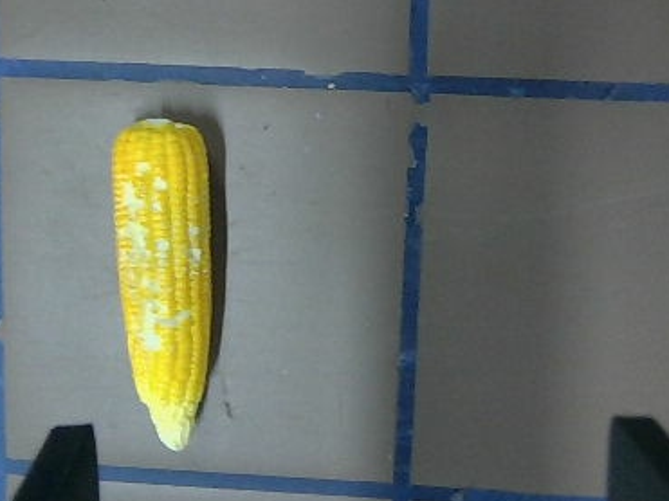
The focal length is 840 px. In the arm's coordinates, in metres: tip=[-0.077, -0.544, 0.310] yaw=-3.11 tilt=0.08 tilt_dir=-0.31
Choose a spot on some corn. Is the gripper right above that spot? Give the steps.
Corn: at (157, 155)
Spot straight below the gripper: (350, 194)
Error right in the image ≈ -0.101 m
Error up in the image ≈ 0.027 m
Image right, in the arm's axes = (cos(yaw), sin(yaw)) = (cos(-3.11), sin(-3.11)) = (-1.000, -0.032)
Image up, in the arm's axes = (-sin(yaw), cos(yaw)) = (0.032, -1.000)
Move = error right * image right + error up * image up = -0.101 * (-1.000, -0.032) + 0.027 * (0.032, -1.000) = (0.102, -0.024) m
New position = tip + move = (-0.077, -0.544) + (0.102, -0.024) = (0.025, -0.568) m
Distance to move = sqrt(0.102^2 + (-0.024)^2) = 0.105 m
Lined up (within 0.02 m)? 0.105 >= 0.02, so no
